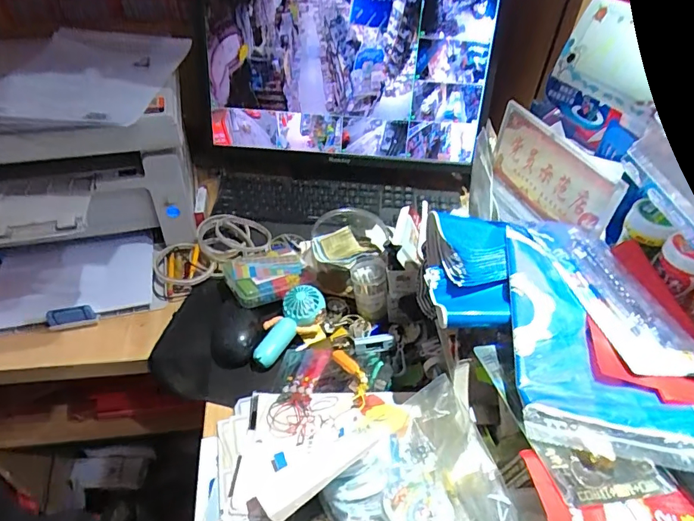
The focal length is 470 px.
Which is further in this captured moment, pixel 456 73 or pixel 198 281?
pixel 456 73

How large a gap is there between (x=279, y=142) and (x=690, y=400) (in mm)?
689

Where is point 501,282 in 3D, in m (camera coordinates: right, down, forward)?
(0.153, 0.022, 0.465)

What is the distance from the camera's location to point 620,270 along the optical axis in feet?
1.61

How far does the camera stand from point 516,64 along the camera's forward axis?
29.09 inches

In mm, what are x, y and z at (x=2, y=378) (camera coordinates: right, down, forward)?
(-440, 150, 600)

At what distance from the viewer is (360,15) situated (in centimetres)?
72.1

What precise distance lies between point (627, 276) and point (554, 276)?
82 mm

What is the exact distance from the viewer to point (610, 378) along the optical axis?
0.39 meters

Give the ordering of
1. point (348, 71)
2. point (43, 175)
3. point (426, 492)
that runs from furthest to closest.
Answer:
1. point (348, 71)
2. point (43, 175)
3. point (426, 492)

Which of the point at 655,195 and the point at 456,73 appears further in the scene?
the point at 456,73

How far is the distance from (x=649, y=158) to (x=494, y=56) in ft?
1.22

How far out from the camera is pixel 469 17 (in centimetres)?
72.7

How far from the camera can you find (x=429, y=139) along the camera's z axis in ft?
2.69

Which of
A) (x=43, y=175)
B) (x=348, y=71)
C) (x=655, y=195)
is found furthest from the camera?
(x=348, y=71)

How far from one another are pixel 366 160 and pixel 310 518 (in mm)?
596

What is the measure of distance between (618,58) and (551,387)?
0.41 meters

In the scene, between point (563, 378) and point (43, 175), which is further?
point (43, 175)

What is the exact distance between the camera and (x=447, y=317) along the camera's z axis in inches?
17.31

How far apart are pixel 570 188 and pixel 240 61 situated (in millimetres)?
533

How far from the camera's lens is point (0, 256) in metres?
0.71

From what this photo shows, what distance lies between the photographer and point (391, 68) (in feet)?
2.52

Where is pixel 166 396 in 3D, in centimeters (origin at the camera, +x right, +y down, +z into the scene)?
(-29.2, 21.9, 76.2)
